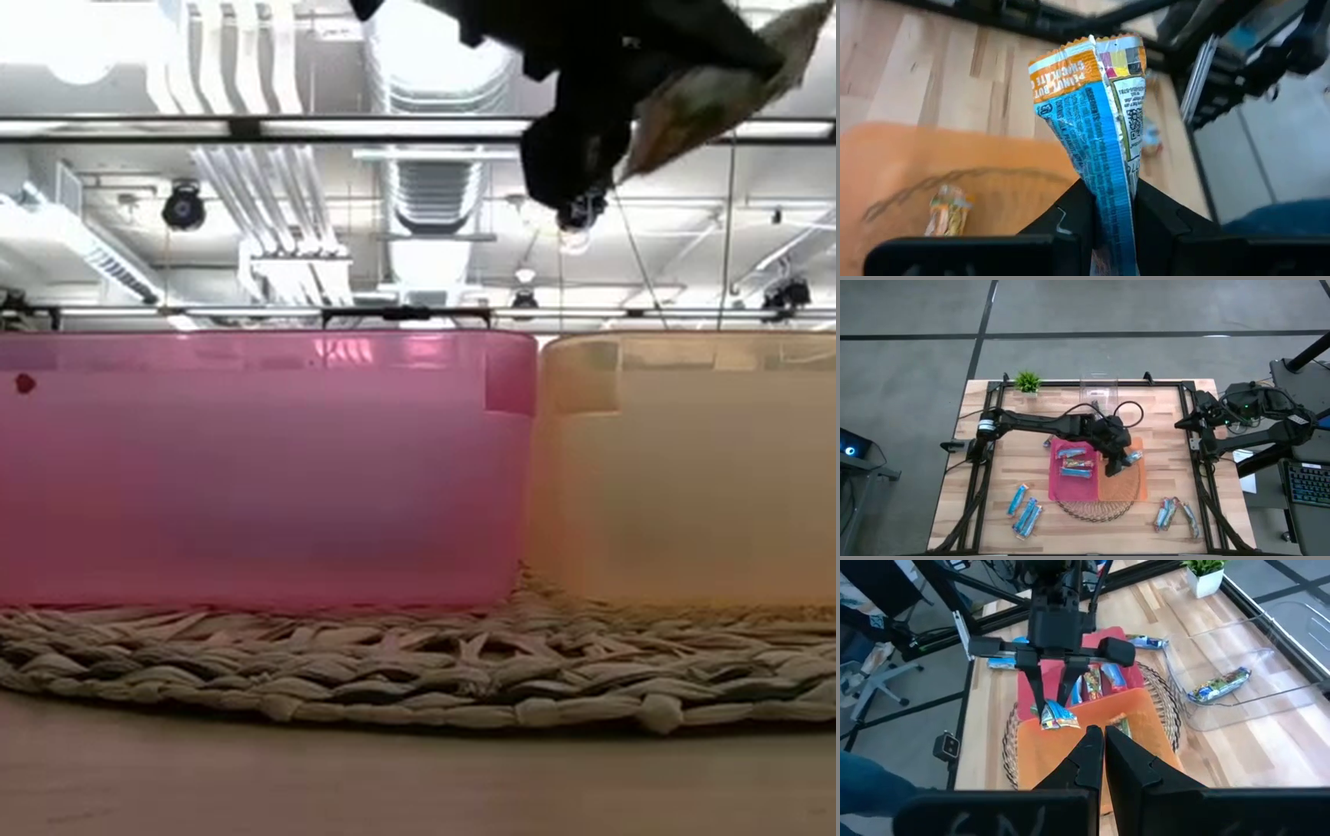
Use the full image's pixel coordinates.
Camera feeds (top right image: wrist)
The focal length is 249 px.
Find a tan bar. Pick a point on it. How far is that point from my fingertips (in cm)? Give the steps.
Where the fingertips would meet: pixel (1109, 183), depth: about 11.0 cm
Tan bar: pixel (948, 212), depth: about 22.2 cm
Ahead = object depth - fingertip depth = 22.2 - 11.0 = 11.2 cm
Right of the fingertips: about -13.5 cm
Down from the fingertips: about 4.6 cm
Distance = sqrt(ahead^2 + right^2 + down^2) = sqrt(11.2^2 + (-13.5)^2 + 4.6^2) = 18.1 cm
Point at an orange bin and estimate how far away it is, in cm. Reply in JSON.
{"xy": [993, 193], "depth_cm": 26.7}
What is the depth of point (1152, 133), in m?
0.374
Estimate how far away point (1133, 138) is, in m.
0.082
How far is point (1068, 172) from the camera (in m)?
0.310
